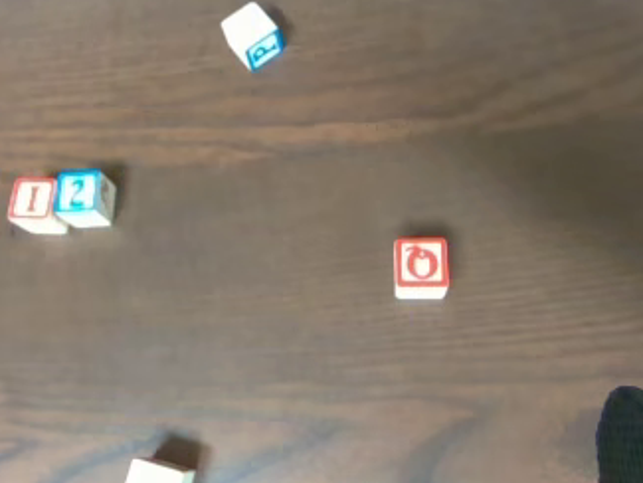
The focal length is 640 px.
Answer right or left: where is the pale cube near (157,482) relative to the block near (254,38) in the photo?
Left
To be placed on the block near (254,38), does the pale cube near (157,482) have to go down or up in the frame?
Up
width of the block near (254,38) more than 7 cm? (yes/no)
No
